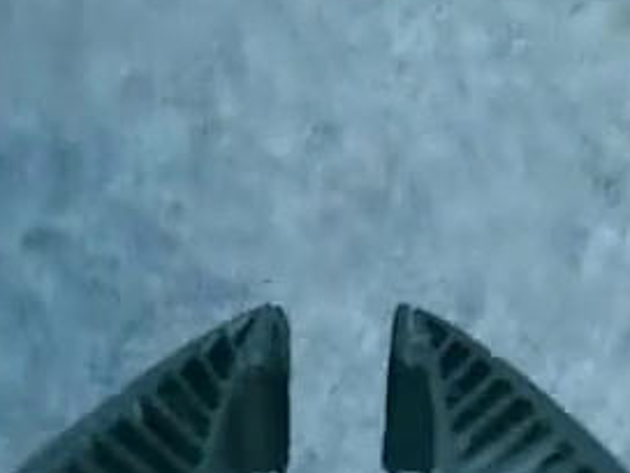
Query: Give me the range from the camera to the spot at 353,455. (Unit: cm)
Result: Around 17.1 cm.
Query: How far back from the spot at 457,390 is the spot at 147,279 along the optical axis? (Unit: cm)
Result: It's 5.7 cm farther away.
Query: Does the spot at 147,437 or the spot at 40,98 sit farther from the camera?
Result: The spot at 40,98 sits farther back.
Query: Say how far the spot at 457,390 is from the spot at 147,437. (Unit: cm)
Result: approx 3.2 cm
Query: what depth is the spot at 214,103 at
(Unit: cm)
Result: Somewhere near 17.5 cm.
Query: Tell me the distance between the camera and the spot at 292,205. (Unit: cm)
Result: Maybe 17.5 cm.
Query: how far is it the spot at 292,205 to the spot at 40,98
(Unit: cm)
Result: Just about 4.4 cm.
